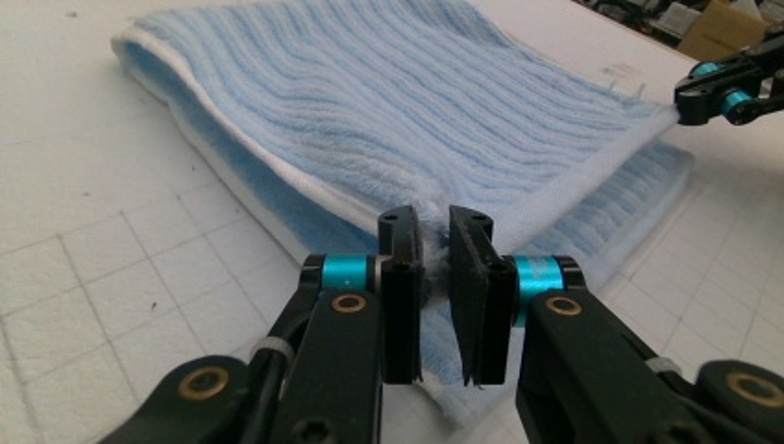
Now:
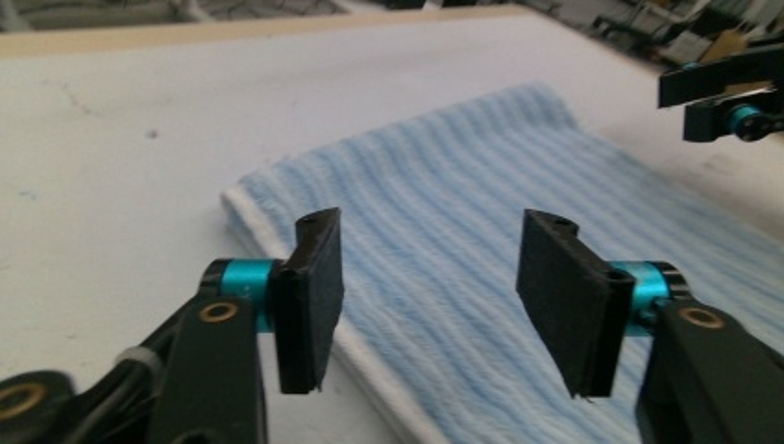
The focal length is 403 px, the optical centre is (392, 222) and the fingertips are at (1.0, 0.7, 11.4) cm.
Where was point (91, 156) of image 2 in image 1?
[14, 24]
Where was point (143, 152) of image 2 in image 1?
[63, 26]
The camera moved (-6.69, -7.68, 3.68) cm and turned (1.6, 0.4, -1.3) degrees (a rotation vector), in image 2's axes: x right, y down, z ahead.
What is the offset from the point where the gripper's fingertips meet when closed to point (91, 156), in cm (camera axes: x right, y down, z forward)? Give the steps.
In image 1: (14, 24)
Lens distortion: small
Without the rotation = (14, 24) rotated by (-1.6, -0.4, 1.3) degrees = (18, 28)
Shift in y = 28 - 156 = -128 px
Pixels from centre = 28 - 222 = -194 px
Depth = (focal length * move down - pixels from centre * move ahead) / shift = (403 * (-7.68) - (-194) * 3.68) / (-128) = (-3095.04 - (-713.92)) / (-128) = -2381.12 / (-128) = 18.6 cm
Right of the camera = (x - centre x) * depth / focal length = (91 - 392) * 18.6 / 403 = -13.9 cm
Down from the camera = (y - centre y) * depth / focal length = (156 - 222) * 18.6 / 403 = -3.0 cm
Offset = (right, down, depth) - fingertips = (-13.9, -3.0, 18.6) - (1.0, 0.7, 11.4) = (-14.9, -3.7, 7.2) cm
Between the fingers? no
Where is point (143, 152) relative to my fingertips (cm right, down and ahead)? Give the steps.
In image 1: (63, 26)
Lens distortion: small
Without the rotation = (63, 26) rotated by (-1.6, -0.4, 1.3) degrees = (67, 31)
Shift in y = 31 - 152 = -121 px
Pixels from centre = 31 - 222 = -191 px
Depth = (focal length * move down - pixels from centre * move ahead) / shift = (403 * (-7.68) - (-191) * 3.68) / (-121) = (-3095.04 - (-702.88)) / (-121) = -2392.16 / (-121) = 19.8 cm
Right of the camera: about -12.4 cm
Down from the camera: about -3.5 cm
Offset = (right, down, depth) - fingertips = (-12.4, -3.5, 19.8) - (1.0, 0.7, 11.4) = (-13.4, -4.2, 8.4) cm
Between the fingers? no
